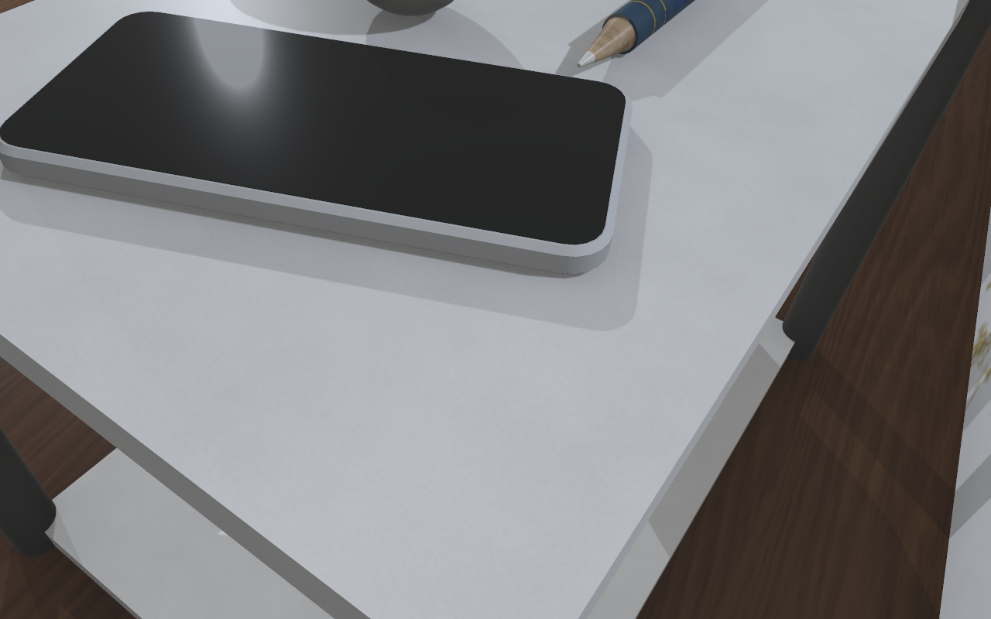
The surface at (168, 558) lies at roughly 32.4 centimeters from the camera.
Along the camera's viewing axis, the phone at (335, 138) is 18.5 centimeters out.
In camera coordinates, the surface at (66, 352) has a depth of 14.8 centimeters.
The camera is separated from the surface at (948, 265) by 49.3 centimeters.
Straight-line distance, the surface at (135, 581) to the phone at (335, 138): 22.5 centimeters.
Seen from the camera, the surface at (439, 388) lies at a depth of 14.7 centimeters.
